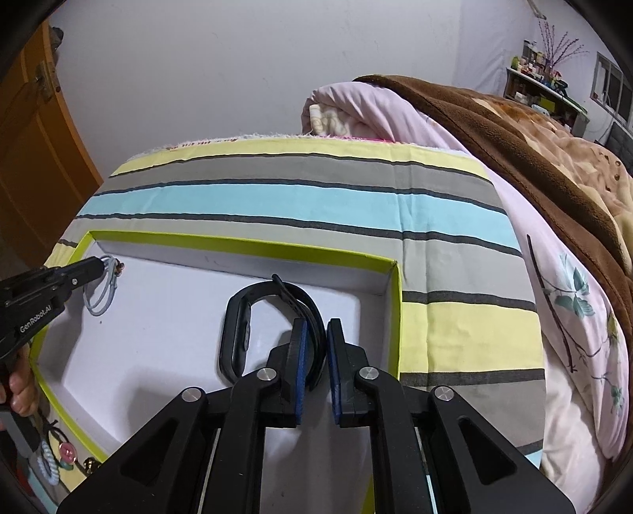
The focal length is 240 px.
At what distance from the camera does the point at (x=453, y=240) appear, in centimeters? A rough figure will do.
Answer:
16 cm
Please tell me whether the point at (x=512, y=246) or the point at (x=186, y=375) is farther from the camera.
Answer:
the point at (x=512, y=246)
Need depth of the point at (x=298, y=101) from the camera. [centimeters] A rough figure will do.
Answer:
101 cm
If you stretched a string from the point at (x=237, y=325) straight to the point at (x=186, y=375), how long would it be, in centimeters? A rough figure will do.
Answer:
5 cm
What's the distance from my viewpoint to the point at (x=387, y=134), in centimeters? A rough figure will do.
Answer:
37 cm
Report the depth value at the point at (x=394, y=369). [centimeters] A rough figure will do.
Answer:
9 cm
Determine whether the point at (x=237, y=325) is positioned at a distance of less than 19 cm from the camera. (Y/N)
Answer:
Y
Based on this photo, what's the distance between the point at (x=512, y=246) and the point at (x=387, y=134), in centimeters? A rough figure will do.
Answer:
30 cm
